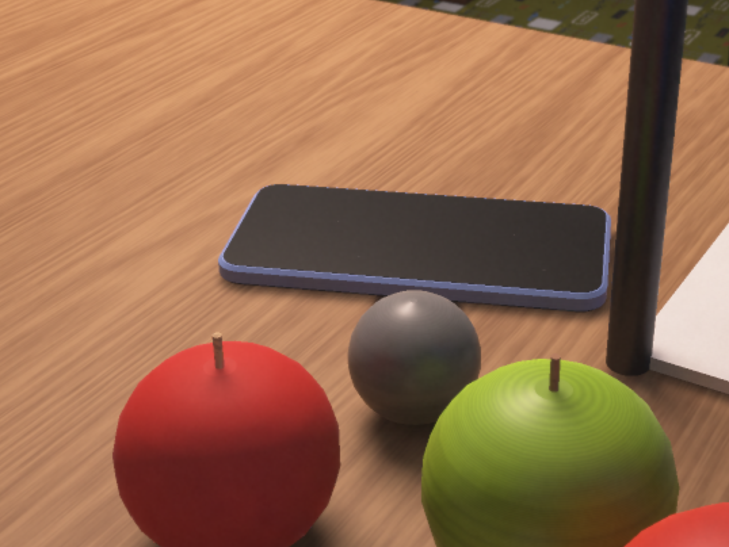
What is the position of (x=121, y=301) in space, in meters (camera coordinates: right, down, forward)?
(-0.091, 0.010, 0.486)

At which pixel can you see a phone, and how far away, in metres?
(422, 247), 0.499 metres

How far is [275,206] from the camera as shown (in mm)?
530

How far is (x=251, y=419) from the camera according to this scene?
336 mm

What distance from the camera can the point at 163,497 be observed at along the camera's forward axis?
1.102ft

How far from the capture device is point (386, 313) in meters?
0.400

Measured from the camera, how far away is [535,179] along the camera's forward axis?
563mm

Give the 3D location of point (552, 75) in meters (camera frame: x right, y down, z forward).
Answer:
(0.098, -0.103, 0.664)

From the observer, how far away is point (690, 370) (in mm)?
429

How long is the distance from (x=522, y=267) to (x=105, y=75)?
0.294m

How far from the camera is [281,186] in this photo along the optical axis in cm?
54.6

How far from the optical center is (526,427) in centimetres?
31.8

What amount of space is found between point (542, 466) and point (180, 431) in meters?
0.093

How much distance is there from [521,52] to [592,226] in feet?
0.688

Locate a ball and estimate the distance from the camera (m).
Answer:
(412, 356), 0.391 m
